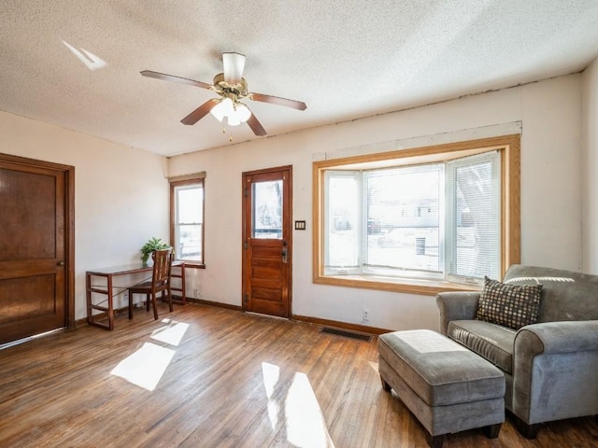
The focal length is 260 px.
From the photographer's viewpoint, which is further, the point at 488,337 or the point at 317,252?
the point at 317,252

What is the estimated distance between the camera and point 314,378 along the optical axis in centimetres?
232

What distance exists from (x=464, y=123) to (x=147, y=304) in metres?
5.04

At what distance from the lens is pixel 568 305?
6.36ft

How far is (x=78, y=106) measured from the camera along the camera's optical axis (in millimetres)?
2896

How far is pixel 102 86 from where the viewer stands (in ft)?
8.16

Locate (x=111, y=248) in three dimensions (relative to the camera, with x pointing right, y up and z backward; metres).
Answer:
(-2.87, -0.38, -4.05)

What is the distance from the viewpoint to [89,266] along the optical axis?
3.76 meters

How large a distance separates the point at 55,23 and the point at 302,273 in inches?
128

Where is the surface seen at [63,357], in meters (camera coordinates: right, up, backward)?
(-2.41, -1.37, -2.70)

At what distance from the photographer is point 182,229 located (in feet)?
16.3

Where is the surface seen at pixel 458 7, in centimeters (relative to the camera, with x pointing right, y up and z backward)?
(99, 135, -164)

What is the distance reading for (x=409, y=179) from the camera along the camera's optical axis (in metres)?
3.48

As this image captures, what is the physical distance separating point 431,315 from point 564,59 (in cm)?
261

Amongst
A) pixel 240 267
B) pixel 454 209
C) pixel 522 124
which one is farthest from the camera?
pixel 240 267

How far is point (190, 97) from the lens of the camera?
2.74 metres

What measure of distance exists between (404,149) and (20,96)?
13.4 ft

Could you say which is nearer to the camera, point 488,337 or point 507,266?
point 488,337

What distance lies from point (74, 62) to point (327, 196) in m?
2.89

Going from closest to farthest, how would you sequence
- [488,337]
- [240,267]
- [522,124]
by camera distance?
1. [488,337]
2. [522,124]
3. [240,267]

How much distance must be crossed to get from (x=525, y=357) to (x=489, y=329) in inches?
17.9

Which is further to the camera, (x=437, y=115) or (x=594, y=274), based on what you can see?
(x=437, y=115)

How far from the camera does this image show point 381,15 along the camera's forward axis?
170 cm
